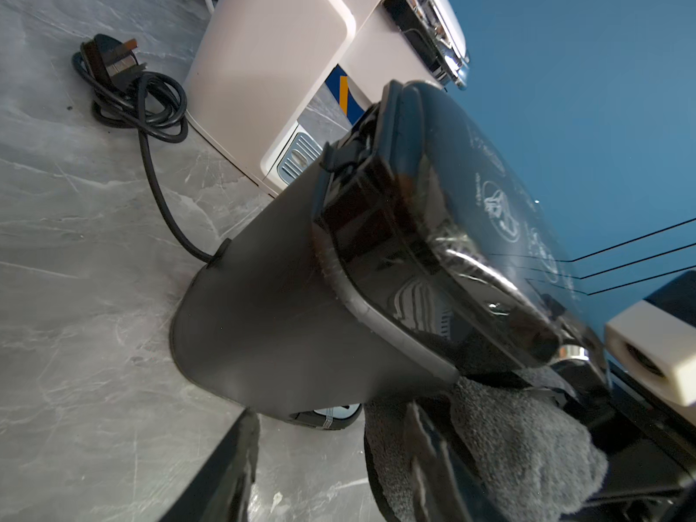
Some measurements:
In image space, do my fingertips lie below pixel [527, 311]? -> Yes.
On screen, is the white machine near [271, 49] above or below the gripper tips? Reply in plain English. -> The white machine near [271, 49] appears above the gripper tips in the photo.
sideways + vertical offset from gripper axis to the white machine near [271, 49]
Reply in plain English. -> Go 5.4 centimetres left and 12.4 centimetres up.
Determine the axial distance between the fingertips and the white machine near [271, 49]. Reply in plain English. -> Around 24.2 centimetres forward.
